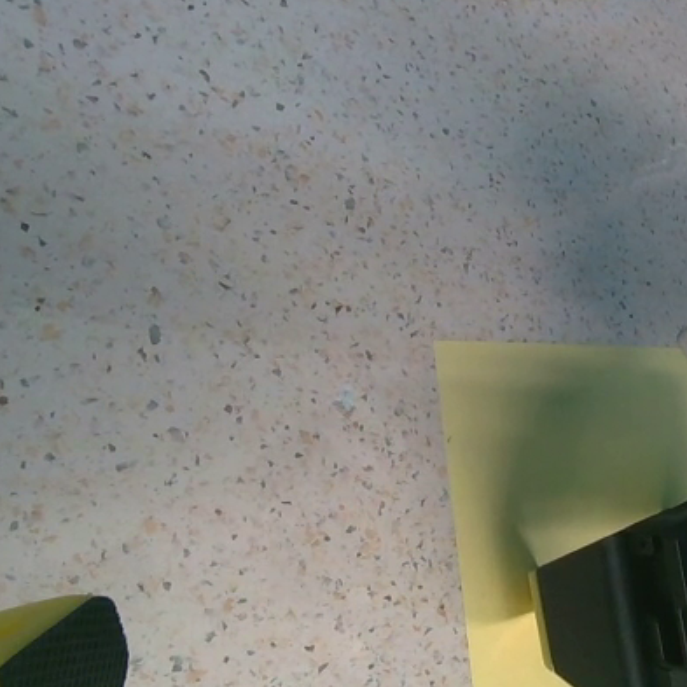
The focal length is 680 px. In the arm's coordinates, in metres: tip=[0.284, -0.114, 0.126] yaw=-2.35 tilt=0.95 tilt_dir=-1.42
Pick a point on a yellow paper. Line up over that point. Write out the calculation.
Yellow paper: at (570, 443)
Spot straight below the gripper: (166, 588)
Error right in the image ≈ 0.164 m
Error up in the image ≈ 0.056 m
Image right, in the arm's axes = (cos(yaw), sin(yaw)) = (cos(-2.35), sin(-2.35)) = (-0.703, -0.711)
Image up, in the arm's axes = (-sin(yaw), cos(yaw)) = (0.711, -0.703)
Move = error right * image right + error up * image up = 0.164 * (-0.703, -0.711) + 0.056 * (0.711, -0.703) = (-0.075, -0.156) m
New position = tip + move = (0.284, -0.114) + (-0.075, -0.156) = (0.209, -0.270) m
Distance to move = sqrt((-0.075)^2 + (-0.156)^2) = 0.173 m
Already lined up (within 0.02 m)? 0.173 >= 0.02, so no
